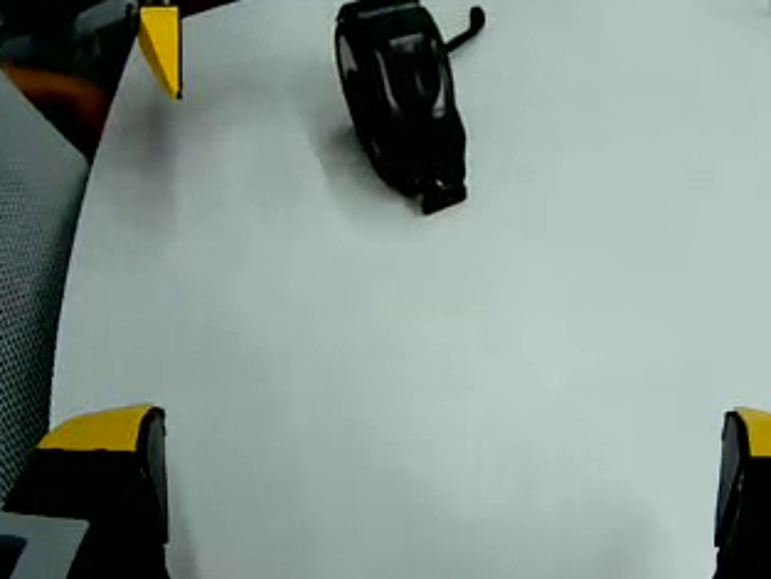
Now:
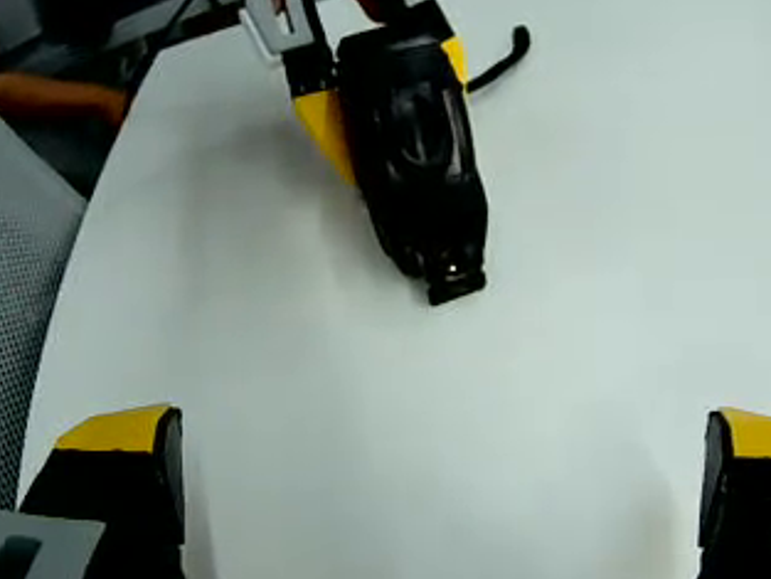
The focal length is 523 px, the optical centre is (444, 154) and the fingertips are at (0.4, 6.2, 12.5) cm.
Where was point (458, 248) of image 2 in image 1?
[443, 168]
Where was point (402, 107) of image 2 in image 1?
[402, 48]
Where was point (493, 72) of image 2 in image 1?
[455, 43]
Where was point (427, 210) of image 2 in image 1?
[415, 137]
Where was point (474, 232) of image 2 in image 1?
[455, 156]
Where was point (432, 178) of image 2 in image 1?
[422, 110]
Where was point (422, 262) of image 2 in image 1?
[416, 176]
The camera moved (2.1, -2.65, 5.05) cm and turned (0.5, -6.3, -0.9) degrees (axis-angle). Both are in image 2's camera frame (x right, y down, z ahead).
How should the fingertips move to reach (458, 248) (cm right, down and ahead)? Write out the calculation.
In image 1: (443, 168)
Lens distortion: small
Without the rotation = (443, 168) rotated by (-0.5, 6.3, 0.9) degrees = (500, 173)
Parallax in y = 173 - 248 = -75 px
Pixels from centre = 173 - 154 = 19 px
Depth = (focal length × move down - pixels from centre × move ahead) / parallax = (523 × (-2.65) - 19 × 5.05) / (-75) = (-1385.95 - 95.95) / (-75) = -1481.9 / (-75) = 19.8 cm
Right of the camera = (x - centre x) × depth / focal length = (458 - 444) × 19.8 / 523 = 0.5 cm
Down from the camera = (y - centre y) × depth / focal length = (248 - 154) × 19.8 / 523 = 3.6 cm
From the fingertips = (right, down, depth) - fingertips = (0.5, 3.6, 19.8) - (0.4, 6.2, 12.5) = (0.1, -2.6, 7.3) cm
Between the fingers? no
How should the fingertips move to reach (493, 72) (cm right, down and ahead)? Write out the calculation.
In image 1: (455, 43)
Lens distortion: small
Without the rotation = (455, 43) rotated by (-0.5, 6.3, 0.9) degrees = (515, 47)
Parallax in y = 47 - 72 = -25 px
Pixels from centre = 47 - 154 = -107 px
Depth = (focal length × move down - pixels from centre × move ahead) / parallax = (523 × (-2.65) - (-107) × 5.05) / (-25) = (-1385.95 - (-540.35)) / (-25) = -845.6 / (-25) = 33.8 cm
Right of the camera = (x - centre x) × depth / focal length = (493 - 444) × 33.8 / 523 = 3.2 cm
Down from the camera = (y - centre y) × depth / focal length = (72 - 154) × 33.8 / 523 = -5.3 cm
From the fingertips = (right, down, depth) - fingertips = (3.2, -5.3, 33.8) - (0.4, 6.2, 12.5) = (2.8, -11.5, 21.3) cm
Between the fingers? no
